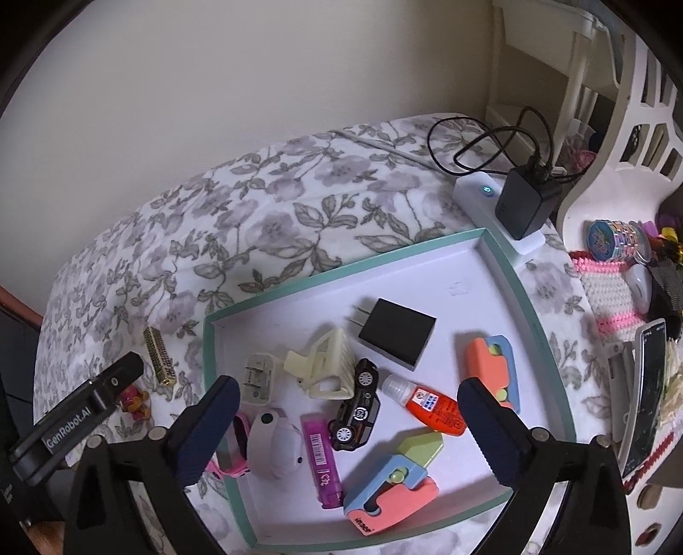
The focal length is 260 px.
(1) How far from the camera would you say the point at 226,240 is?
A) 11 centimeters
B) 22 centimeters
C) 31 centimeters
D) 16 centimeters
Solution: C
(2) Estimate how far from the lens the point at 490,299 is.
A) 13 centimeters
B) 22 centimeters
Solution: B
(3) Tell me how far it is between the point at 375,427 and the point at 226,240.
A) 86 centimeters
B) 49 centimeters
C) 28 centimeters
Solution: C
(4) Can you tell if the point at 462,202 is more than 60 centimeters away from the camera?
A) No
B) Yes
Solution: A
